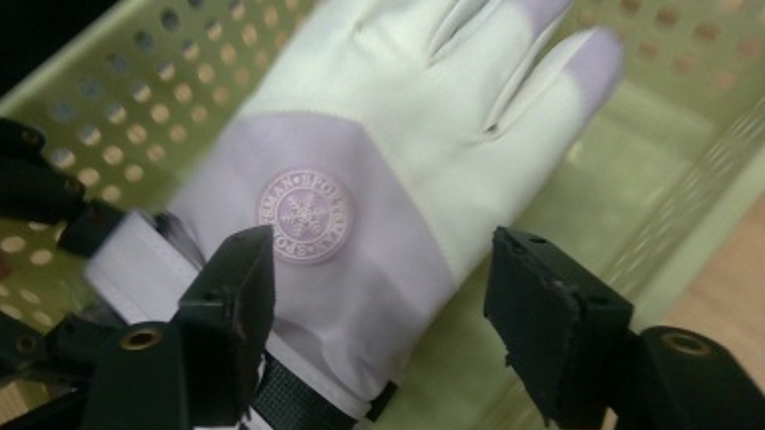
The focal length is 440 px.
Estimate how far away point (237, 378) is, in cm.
7.1
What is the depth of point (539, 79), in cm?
12.5
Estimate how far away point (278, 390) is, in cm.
10.0
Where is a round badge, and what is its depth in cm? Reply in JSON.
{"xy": [306, 203], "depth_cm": 11.5}
